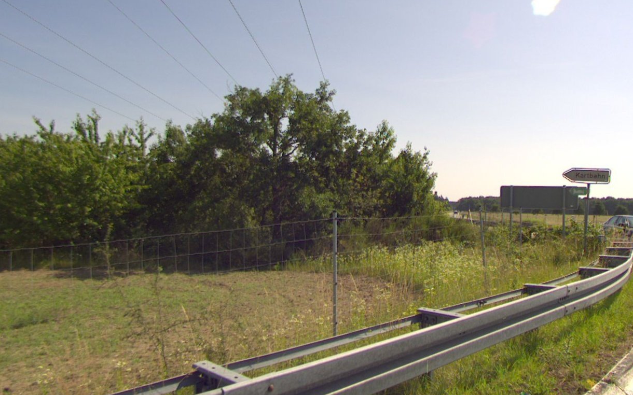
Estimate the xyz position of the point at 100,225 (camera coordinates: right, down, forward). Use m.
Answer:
(-8.41, 1.04, 20.19)

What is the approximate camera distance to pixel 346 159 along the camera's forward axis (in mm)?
22709

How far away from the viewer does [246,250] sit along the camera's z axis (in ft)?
63.6

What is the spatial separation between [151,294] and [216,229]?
22.1 feet

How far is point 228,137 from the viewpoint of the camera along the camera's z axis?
19.5 m

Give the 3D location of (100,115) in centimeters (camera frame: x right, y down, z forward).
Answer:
(-867, -317, 2093)

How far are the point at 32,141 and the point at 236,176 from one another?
319 inches

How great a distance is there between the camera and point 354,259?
1784 cm

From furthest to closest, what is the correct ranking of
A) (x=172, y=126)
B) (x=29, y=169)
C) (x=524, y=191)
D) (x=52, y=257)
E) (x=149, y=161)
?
1. (x=149, y=161)
2. (x=172, y=126)
3. (x=52, y=257)
4. (x=29, y=169)
5. (x=524, y=191)

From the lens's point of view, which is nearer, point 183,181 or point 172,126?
point 183,181

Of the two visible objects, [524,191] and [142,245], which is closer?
[524,191]

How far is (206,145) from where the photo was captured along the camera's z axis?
20.7m

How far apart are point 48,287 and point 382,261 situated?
33.0 ft

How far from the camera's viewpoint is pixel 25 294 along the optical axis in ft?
44.7

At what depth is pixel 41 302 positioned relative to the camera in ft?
41.2

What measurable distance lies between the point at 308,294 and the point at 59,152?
11.4m

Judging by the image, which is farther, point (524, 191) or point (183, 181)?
point (183, 181)

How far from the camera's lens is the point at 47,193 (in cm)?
2151

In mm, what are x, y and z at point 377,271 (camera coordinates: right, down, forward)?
(1962, 2299, 16456)

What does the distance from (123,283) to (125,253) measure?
16.9 feet

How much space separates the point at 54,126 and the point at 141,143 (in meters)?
3.81

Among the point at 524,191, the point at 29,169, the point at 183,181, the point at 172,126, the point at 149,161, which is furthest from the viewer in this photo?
the point at 149,161

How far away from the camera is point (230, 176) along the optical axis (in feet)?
76.6
